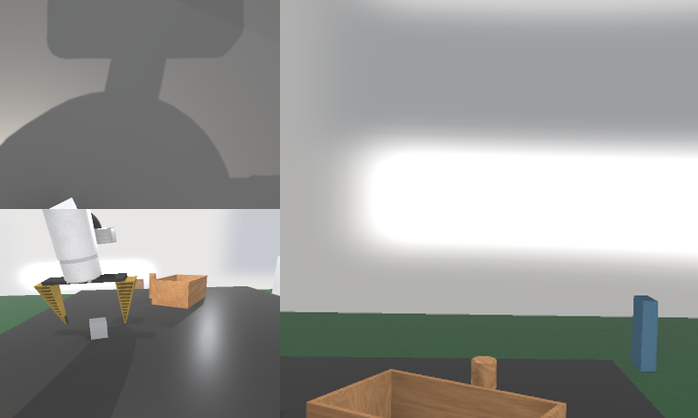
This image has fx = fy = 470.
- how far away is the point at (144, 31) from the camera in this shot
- 15.5 centimetres.
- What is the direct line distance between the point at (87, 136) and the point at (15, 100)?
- 2.6 centimetres.
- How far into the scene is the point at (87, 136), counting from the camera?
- 14.9 centimetres.
